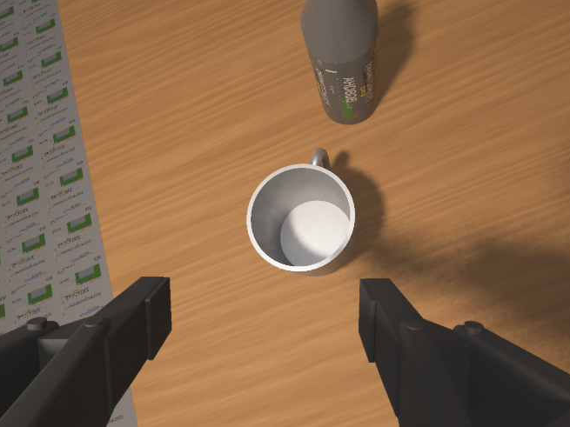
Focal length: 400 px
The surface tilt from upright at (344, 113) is 0 degrees.
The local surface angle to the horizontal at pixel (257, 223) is 89 degrees.
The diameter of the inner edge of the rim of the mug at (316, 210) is 8.4 cm.
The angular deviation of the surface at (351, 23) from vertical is 25 degrees.
